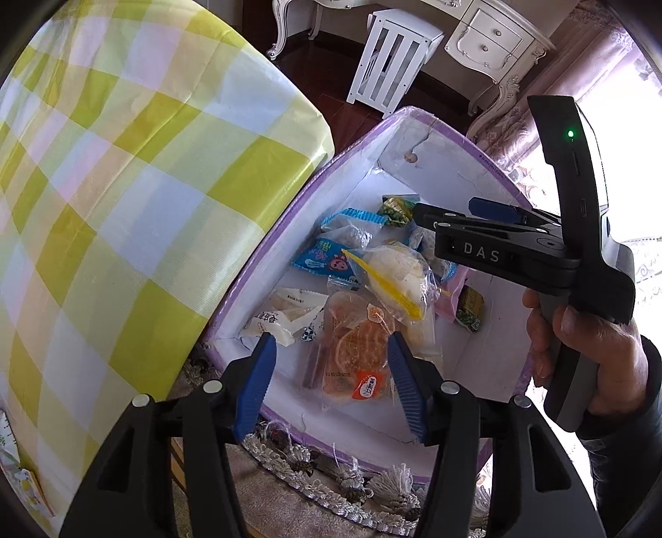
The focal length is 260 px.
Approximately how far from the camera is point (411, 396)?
80mm

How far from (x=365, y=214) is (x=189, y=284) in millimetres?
198

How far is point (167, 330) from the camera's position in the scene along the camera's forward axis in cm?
10.7

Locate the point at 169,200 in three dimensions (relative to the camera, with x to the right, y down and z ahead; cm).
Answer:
(-9.5, -4.4, 12.2)

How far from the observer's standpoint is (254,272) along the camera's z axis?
16.2cm

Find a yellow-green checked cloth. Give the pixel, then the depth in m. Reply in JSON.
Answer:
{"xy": [124, 186], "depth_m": 0.117}

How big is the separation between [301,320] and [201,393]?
0.504ft

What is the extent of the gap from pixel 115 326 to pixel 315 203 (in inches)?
6.74

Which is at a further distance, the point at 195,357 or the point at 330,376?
the point at 330,376

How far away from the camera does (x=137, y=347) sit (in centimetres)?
10.0

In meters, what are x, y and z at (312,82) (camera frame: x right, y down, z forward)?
(-0.099, -0.966, 1.009)

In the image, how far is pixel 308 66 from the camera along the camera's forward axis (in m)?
1.054

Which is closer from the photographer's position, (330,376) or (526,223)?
(526,223)

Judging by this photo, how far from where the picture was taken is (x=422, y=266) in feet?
0.774

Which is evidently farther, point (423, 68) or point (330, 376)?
point (423, 68)

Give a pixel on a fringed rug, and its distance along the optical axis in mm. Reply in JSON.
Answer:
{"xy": [331, 488], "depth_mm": 100}

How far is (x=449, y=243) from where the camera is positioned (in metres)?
0.129

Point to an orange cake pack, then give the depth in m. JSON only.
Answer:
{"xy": [356, 352], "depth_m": 0.218}

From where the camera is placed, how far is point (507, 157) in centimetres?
80.8

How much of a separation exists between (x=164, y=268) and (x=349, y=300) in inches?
6.37
